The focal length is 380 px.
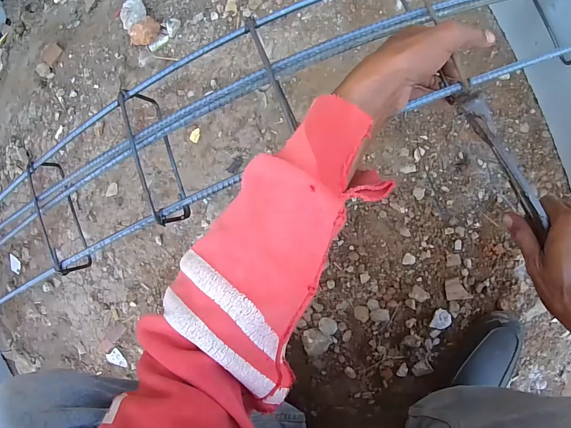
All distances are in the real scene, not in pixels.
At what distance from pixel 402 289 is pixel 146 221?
370mm

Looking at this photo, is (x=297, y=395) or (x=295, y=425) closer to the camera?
(x=295, y=425)

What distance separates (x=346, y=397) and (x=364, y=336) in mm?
117

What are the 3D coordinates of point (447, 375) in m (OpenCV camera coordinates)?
(0.249, 0.260, 0.522)

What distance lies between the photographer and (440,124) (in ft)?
1.66

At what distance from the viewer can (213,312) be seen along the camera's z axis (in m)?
0.23

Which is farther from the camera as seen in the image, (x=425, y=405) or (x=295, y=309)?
(x=425, y=405)

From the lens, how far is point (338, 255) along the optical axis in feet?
1.80

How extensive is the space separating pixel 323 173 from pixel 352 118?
0.148 ft

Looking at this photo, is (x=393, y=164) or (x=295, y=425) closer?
(x=295, y=425)

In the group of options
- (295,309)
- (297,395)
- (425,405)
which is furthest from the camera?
(297,395)

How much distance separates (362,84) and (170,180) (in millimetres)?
438

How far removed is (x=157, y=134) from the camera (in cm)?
35.5

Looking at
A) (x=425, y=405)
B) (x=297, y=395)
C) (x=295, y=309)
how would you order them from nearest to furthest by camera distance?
(x=295, y=309) → (x=425, y=405) → (x=297, y=395)

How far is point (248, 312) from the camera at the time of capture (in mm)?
231

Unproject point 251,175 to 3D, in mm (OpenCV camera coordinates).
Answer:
(-23, -26, 257)

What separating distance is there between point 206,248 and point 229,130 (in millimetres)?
376

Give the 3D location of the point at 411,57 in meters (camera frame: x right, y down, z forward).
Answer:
(0.093, -0.119, 0.258)

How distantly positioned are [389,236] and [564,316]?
308 mm

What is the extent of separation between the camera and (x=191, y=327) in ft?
0.71

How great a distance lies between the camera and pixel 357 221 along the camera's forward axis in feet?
1.79

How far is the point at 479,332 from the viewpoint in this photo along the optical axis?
0.50m

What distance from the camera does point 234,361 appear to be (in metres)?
0.23
